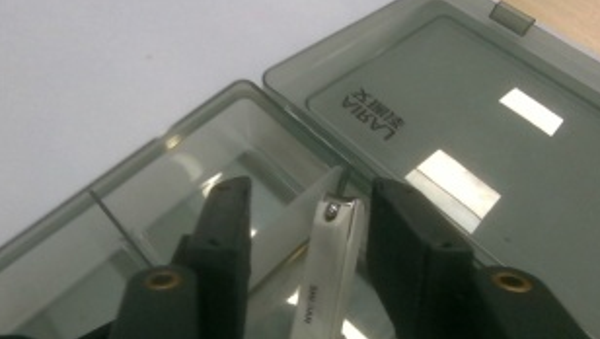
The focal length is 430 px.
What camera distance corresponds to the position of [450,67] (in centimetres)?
20.6

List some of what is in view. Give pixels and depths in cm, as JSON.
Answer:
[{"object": "lid", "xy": [523, 174], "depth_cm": 18.2}, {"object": "silver nail clipper", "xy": [326, 291], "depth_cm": 12.4}]

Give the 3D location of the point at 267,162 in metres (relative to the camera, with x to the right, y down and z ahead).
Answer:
(-0.014, -0.003, 0.178)

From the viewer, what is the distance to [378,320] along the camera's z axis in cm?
14.9

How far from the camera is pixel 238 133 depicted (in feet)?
0.54

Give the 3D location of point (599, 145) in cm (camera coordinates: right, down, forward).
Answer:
(12.7, -1.0, 18.9)

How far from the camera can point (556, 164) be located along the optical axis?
18.5cm

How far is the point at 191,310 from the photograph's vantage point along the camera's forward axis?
60 millimetres

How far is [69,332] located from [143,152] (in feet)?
0.23

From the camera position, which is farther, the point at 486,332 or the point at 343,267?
the point at 343,267

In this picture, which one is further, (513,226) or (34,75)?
(34,75)

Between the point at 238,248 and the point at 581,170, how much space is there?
16.9 centimetres

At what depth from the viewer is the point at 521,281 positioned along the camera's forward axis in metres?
0.07

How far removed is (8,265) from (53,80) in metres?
0.12

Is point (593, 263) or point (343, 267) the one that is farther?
point (593, 263)

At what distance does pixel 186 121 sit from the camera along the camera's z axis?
0.14m

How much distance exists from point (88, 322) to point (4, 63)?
14.4cm

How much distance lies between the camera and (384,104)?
0.621 feet
